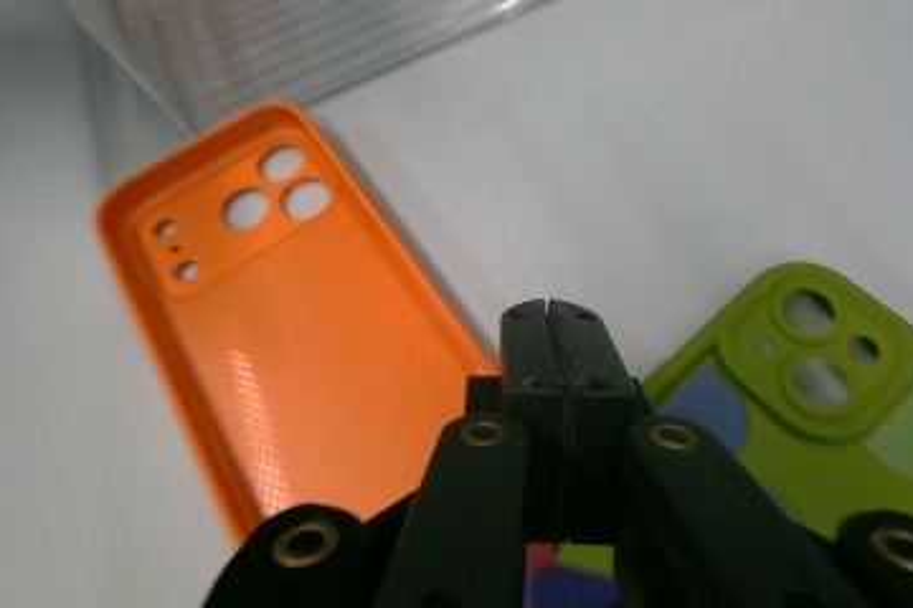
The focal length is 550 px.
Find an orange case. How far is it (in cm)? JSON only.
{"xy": [318, 353], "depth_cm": 15.7}
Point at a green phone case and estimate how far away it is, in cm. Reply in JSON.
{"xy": [863, 424], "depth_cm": 12.2}
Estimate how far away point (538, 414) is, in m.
0.075
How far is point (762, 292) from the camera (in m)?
0.138
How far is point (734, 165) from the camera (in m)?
0.168
